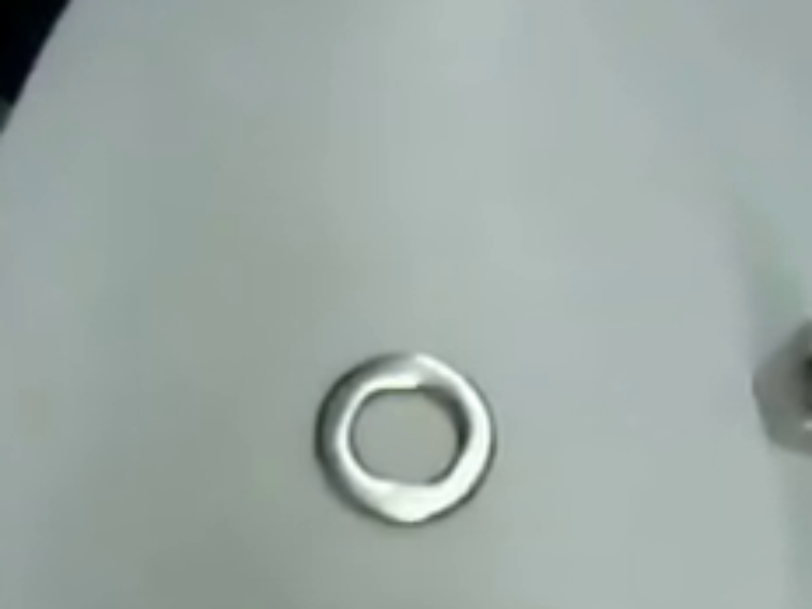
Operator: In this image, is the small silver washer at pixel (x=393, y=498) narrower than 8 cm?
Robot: yes
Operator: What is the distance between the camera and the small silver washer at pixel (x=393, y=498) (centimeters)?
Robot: ~14.3 cm
